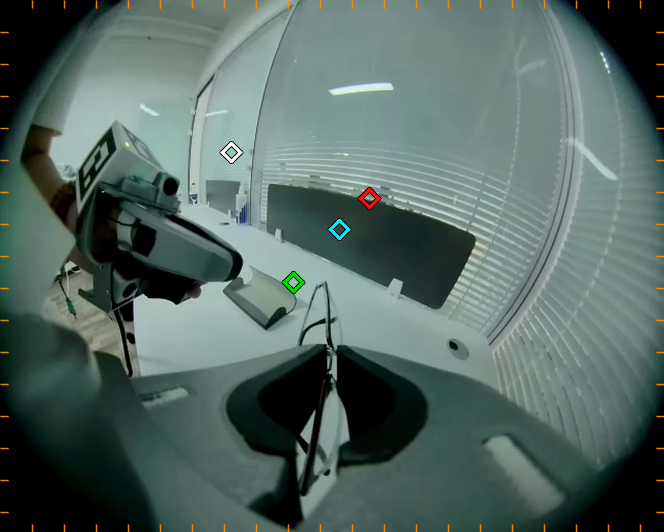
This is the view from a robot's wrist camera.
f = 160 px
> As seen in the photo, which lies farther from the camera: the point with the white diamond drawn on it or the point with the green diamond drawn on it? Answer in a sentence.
Probably the point with the white diamond drawn on it.
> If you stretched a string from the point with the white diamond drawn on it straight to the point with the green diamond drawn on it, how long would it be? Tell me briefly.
103.4 cm
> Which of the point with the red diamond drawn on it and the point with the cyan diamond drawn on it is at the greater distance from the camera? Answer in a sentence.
It would be the point with the cyan diamond drawn on it.
